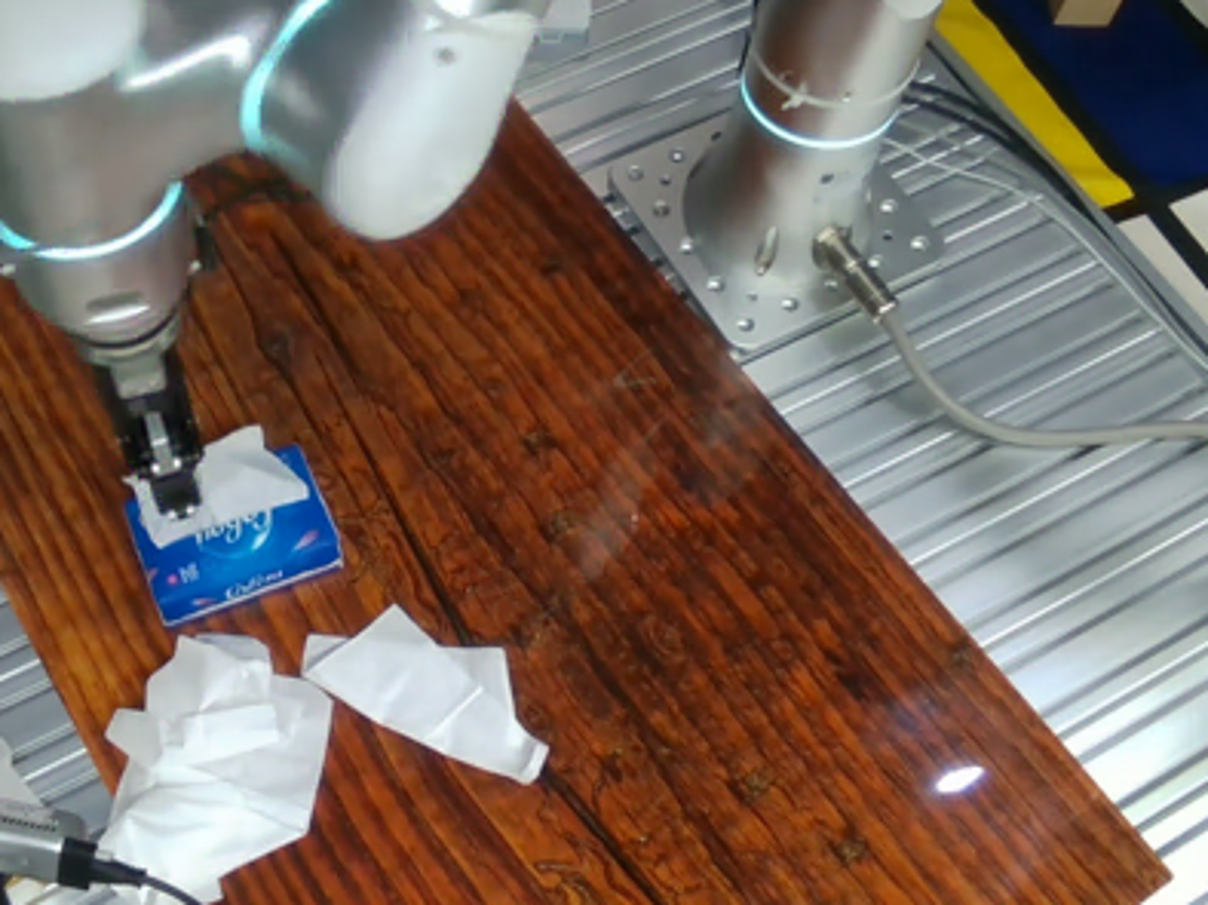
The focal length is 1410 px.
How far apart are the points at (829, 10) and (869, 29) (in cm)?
3.0
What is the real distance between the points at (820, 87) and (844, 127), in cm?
4.6
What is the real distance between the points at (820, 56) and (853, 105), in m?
0.05
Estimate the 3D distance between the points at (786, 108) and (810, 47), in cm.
6.4
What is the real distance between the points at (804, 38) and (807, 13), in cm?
1.9
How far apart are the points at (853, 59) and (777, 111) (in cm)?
8.3
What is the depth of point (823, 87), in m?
1.03
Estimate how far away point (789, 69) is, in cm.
103.4
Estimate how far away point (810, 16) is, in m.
0.99
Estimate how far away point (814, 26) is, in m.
0.99
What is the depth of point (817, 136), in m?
1.07
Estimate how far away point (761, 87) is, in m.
1.07
